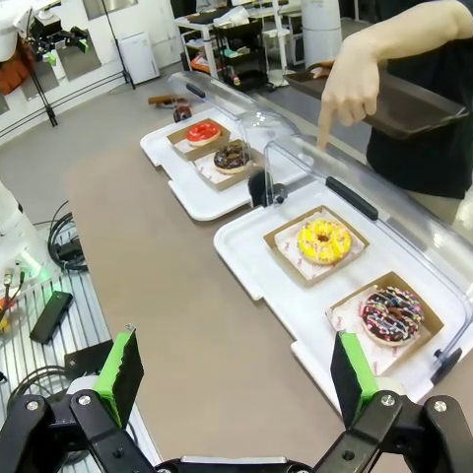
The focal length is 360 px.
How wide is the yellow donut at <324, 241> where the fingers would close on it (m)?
About 0.090 m

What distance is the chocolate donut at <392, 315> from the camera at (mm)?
About 467 mm

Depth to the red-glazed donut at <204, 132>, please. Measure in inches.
About 36.6 in

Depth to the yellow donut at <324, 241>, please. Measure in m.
About 0.619 m

